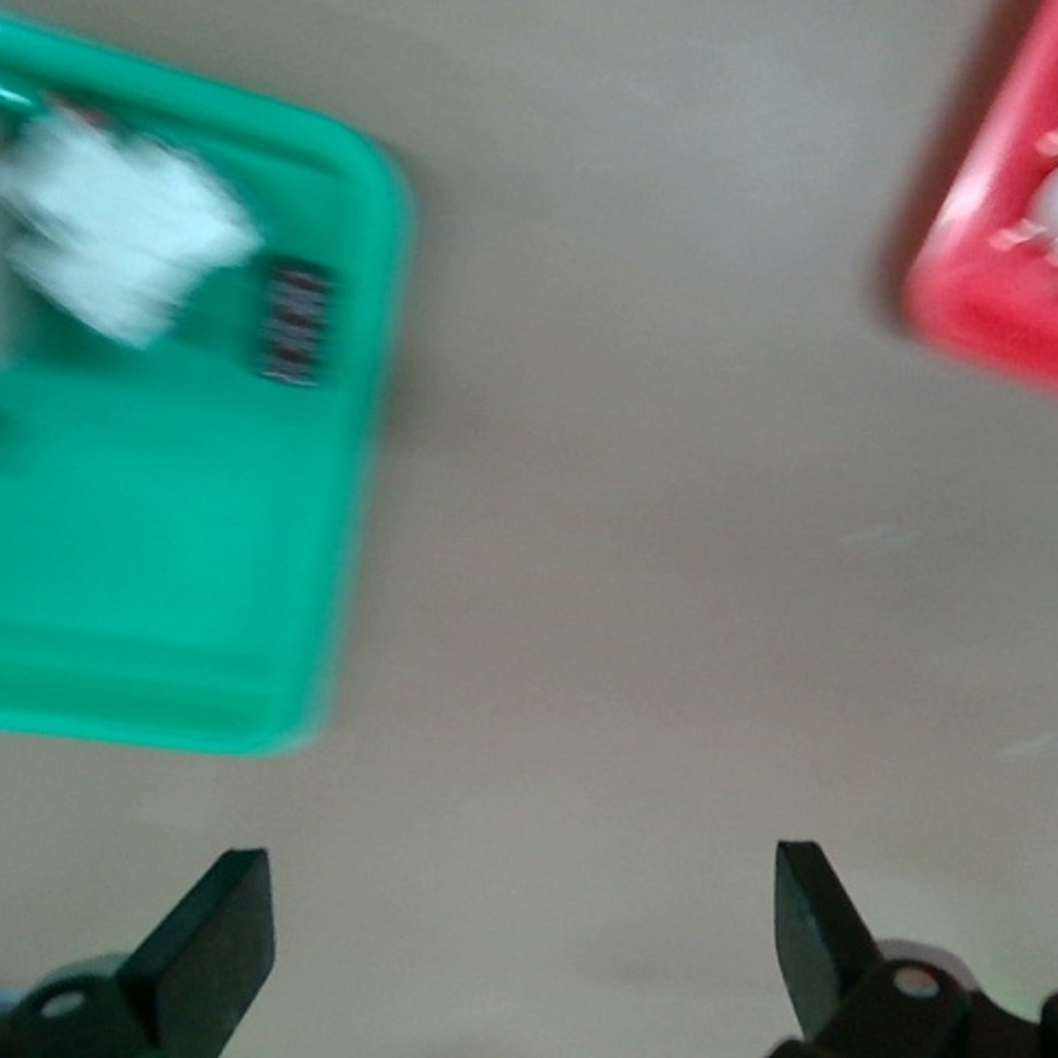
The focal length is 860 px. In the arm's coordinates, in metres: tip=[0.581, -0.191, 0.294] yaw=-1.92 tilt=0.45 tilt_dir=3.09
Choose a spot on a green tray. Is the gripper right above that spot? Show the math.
Green tray: pixel (126, 574)
Where the gripper would land: (472, 374)
Error right in the picture ≈ -0.188 m
Error up in the picture ≈ -0.094 m
Picture right, in the arm's axes = (cos(yaw), sin(yaw)) = (cos(-1.92), sin(-1.92)) = (-0.342, -0.940)
Picture up, in the arm's axes = (-sin(yaw), cos(yaw)) = (0.940, -0.342)
Move = error right · picture right + error up · picture up = -0.188 · (-0.342, -0.940) + (-0.094) · (0.940, -0.342) = (-0.024, 0.209) m
Goal = tip + move = (0.581, -0.191) + (-0.024, 0.209) = (0.557, 0.018) m
Length of the move = √((-0.024)² + 0.209²) = 0.210 m
Lined up (within 0.02 m)? 0.210 ≥ 0.02, so no
